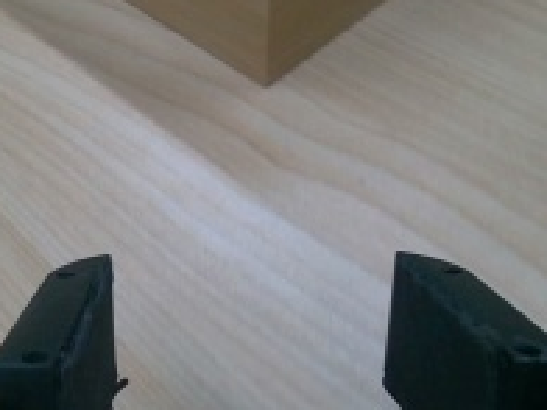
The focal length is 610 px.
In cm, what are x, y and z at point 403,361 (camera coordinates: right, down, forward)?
(2.0, 2.4, 9.5)

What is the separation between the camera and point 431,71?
211 millimetres

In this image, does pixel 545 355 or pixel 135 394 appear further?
pixel 135 394

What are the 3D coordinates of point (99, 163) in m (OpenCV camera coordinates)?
(-0.053, -0.013, 0.181)

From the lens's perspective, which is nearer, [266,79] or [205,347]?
[205,347]

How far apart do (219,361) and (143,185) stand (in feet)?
0.20

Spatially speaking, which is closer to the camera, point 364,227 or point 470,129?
point 364,227

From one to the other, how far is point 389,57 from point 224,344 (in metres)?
0.12

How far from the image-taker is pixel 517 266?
16.6cm

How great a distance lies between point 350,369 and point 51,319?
0.09 metres

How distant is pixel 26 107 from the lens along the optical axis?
19.4 centimetres

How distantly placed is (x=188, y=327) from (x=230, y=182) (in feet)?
0.16

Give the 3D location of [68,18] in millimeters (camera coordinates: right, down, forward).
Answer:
(-76, -69, 223)

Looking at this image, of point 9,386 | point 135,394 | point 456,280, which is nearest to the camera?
point 9,386

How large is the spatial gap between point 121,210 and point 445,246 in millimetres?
89

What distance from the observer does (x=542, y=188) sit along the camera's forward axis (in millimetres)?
182

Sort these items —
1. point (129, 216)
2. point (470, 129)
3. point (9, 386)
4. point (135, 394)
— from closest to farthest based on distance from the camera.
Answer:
point (9, 386) < point (135, 394) < point (129, 216) < point (470, 129)

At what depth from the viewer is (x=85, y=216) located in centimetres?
16.9

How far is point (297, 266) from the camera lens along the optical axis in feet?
0.53

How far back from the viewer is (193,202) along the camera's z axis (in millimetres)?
173

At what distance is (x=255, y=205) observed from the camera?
17.4cm

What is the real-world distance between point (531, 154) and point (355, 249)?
64 mm

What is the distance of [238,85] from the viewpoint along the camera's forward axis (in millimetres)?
204
